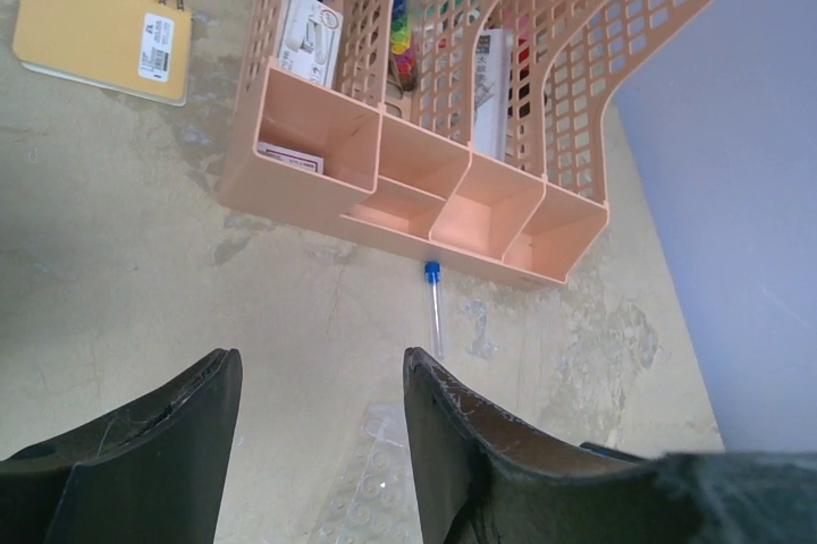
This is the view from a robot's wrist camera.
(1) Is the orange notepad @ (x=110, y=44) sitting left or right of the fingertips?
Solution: The answer is left.
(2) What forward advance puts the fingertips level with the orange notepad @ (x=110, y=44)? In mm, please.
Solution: Around 263 millimeters forward.
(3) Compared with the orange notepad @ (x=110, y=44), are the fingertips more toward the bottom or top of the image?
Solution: The fingertips are nearer the bottom of the image than the orange notepad @ (x=110, y=44).
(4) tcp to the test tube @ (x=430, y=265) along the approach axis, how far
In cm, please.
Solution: Estimated 21.6 centimeters.
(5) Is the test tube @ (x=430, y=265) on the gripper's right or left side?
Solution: right
